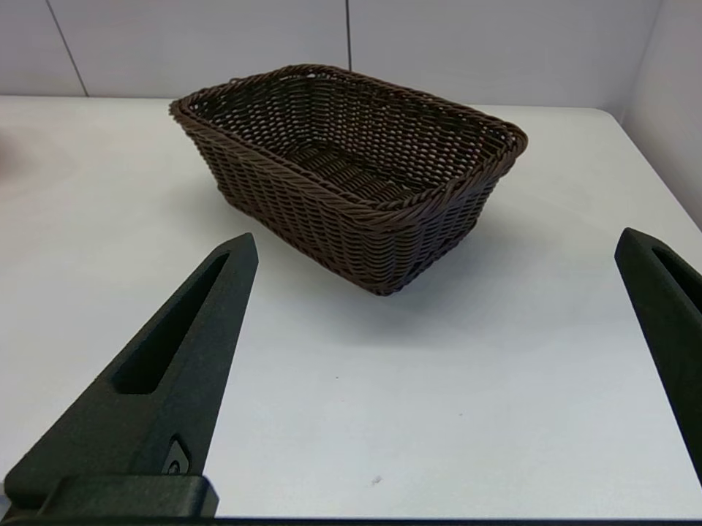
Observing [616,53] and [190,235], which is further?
[616,53]

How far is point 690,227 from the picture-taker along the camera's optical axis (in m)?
0.418

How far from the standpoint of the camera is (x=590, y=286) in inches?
14.14

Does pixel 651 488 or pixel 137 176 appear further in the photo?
pixel 137 176

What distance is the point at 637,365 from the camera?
0.295m

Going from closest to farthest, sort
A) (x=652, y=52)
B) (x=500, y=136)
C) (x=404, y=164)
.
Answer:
(x=500, y=136) < (x=404, y=164) < (x=652, y=52)

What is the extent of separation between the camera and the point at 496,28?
0.620 meters

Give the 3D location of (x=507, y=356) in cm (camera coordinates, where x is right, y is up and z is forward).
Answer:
(10.6, -6.3, 31.0)

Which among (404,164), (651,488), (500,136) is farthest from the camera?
(404,164)

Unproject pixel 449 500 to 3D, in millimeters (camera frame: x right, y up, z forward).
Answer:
(51, -122, 238)

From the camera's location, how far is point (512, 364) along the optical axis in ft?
0.998

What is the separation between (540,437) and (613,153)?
427 millimetres

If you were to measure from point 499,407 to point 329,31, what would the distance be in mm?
564

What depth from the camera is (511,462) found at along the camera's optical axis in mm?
250

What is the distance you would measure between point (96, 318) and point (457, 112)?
341mm

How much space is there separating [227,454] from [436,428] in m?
0.120

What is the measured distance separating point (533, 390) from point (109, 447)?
10.58 inches

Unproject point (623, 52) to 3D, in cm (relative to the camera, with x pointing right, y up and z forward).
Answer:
(37.5, 28.9, 61.6)

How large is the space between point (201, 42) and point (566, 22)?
0.502 m

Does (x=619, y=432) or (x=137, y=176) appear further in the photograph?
(x=137, y=176)

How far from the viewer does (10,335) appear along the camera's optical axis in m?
0.360

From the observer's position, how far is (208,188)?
526 mm

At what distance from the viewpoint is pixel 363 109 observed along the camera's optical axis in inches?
19.89
